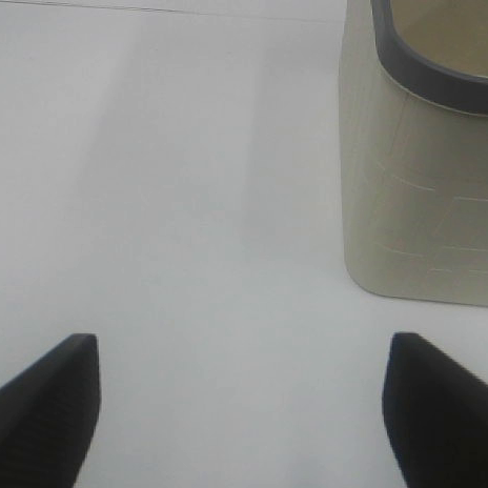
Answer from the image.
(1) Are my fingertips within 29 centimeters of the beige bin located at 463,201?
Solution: yes
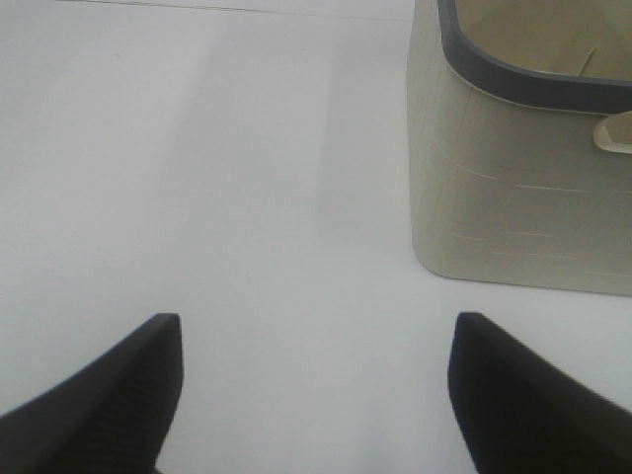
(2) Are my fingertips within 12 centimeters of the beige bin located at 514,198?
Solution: no
